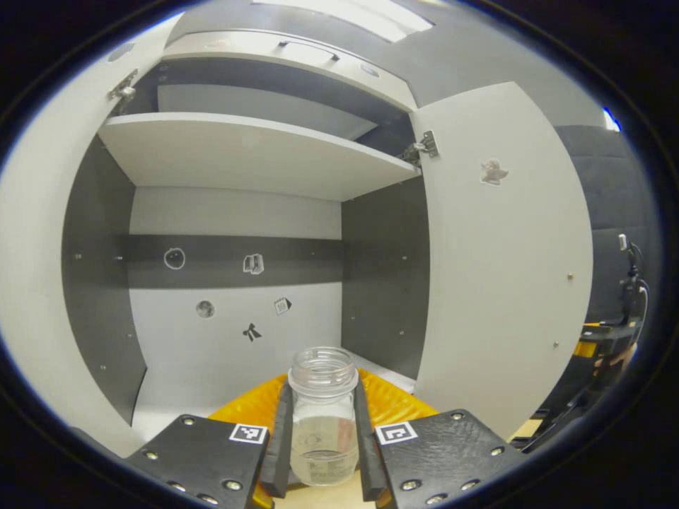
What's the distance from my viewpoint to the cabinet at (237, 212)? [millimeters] Approx. 441 millimeters
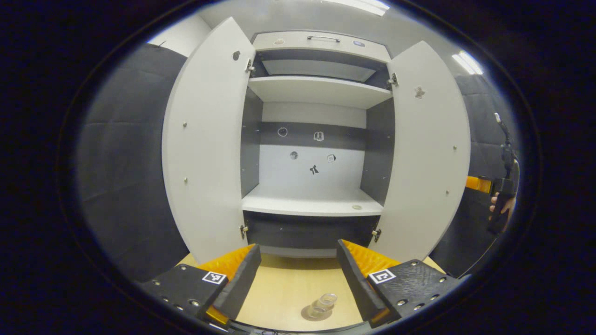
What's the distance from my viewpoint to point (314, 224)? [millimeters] Approx. 683 millimeters
